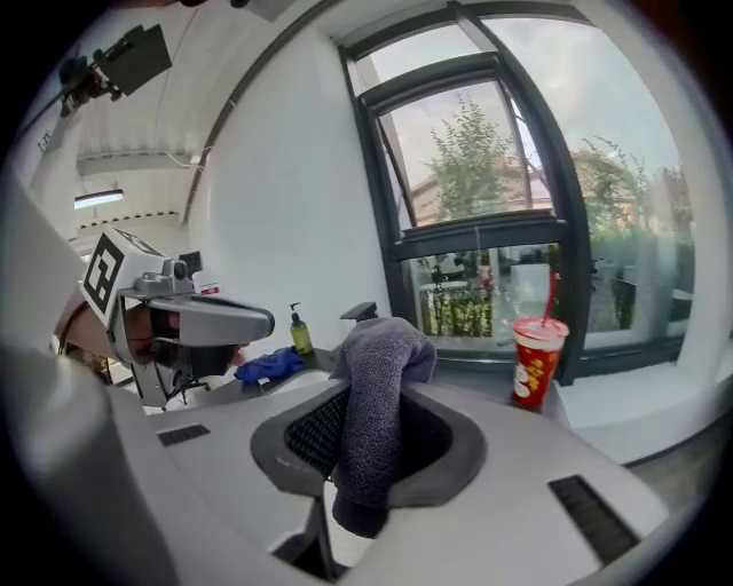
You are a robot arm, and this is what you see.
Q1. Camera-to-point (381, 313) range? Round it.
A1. about 76 centimetres

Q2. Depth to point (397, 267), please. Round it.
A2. about 80 centimetres

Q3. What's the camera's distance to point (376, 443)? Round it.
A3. about 7 centimetres

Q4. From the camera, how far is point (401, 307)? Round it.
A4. about 82 centimetres

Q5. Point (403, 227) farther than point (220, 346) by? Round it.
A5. about 60 centimetres

